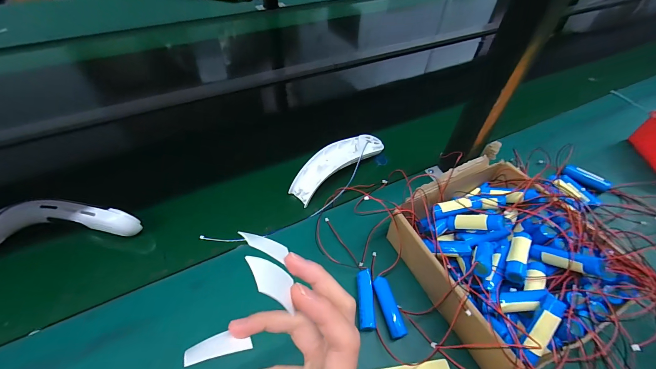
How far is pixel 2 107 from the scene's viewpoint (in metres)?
1.283

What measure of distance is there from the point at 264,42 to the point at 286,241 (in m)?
1.627

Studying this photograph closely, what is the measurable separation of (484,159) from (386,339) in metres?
0.274

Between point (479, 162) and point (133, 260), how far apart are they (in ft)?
1.708

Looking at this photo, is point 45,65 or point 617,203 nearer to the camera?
point 617,203

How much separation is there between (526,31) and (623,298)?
0.991 ft

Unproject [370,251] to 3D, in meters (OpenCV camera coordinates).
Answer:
(0.060, 0.094, 0.406)

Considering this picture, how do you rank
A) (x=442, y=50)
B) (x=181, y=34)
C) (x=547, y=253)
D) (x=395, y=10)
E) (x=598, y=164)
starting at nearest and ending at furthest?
(x=547, y=253) < (x=598, y=164) < (x=181, y=34) < (x=395, y=10) < (x=442, y=50)

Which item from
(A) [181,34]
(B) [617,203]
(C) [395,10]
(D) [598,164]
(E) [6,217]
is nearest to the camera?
(E) [6,217]

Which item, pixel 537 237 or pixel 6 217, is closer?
pixel 537 237

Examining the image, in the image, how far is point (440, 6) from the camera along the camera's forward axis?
1829mm

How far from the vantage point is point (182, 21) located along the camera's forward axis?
3.791 ft

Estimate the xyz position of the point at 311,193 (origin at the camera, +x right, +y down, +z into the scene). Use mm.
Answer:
(-25, 13, 455)

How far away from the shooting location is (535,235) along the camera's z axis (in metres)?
0.362

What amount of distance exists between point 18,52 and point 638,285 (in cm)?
190.4

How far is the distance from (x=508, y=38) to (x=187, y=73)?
1.519 metres

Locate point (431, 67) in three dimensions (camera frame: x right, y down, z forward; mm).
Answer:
(754, -854, 2112)

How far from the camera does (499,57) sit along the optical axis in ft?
1.179

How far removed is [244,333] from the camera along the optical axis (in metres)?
0.191

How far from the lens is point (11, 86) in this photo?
1.258m

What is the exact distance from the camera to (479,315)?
11.18 inches

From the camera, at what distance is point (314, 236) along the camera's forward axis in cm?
40.6

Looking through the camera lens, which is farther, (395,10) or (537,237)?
(395,10)
